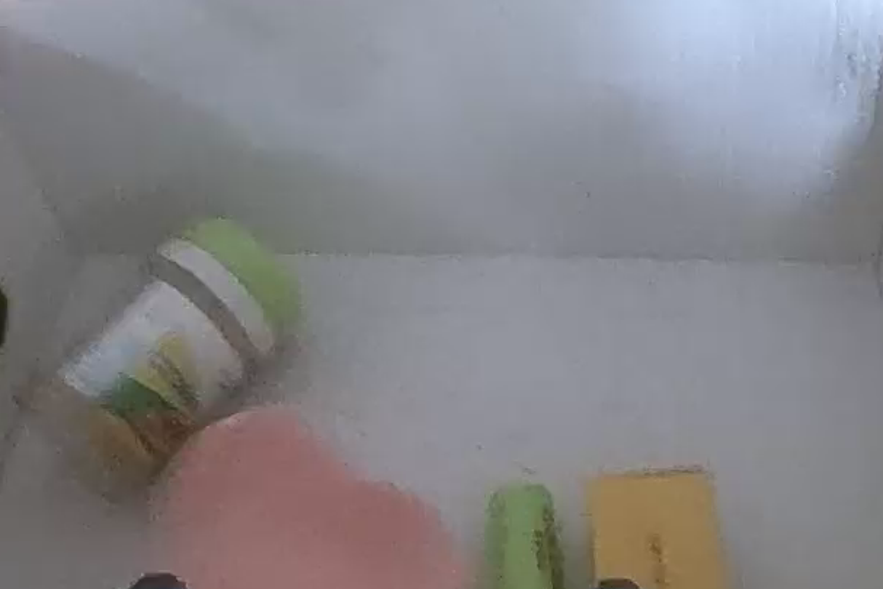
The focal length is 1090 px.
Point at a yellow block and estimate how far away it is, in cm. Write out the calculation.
Pixel: (652, 525)
Edge pixels: (594, 568), (723, 555)
Size in pixels = sqrt((723 - 594)^2 + (568 - 555)^2) = 130 px
Physical size ≈ 3.0 cm
Depth = focal length * physical size / size in pixels = 1090 * 3.0 / 130 = 25.2 cm
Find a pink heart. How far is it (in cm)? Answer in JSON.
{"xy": [322, 578], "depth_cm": 26.0}
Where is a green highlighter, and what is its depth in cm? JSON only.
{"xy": [524, 546], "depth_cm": 25.8}
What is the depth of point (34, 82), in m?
0.308
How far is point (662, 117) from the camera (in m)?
0.287
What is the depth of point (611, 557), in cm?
23.9
